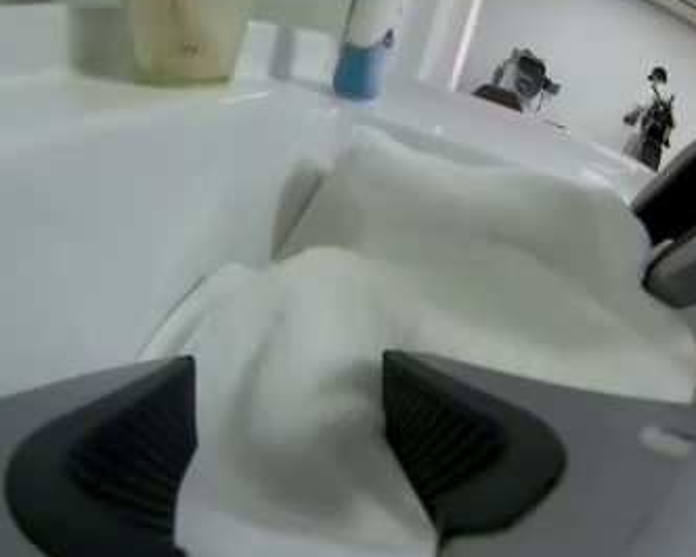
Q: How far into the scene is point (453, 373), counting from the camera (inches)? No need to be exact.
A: 3
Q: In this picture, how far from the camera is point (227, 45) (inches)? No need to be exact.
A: 5
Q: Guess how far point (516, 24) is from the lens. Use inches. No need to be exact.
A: 95
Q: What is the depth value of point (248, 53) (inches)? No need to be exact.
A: 8
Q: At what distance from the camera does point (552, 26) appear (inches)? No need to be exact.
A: 91
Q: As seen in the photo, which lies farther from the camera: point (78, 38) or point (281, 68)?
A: point (281, 68)
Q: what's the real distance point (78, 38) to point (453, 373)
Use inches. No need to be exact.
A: 9
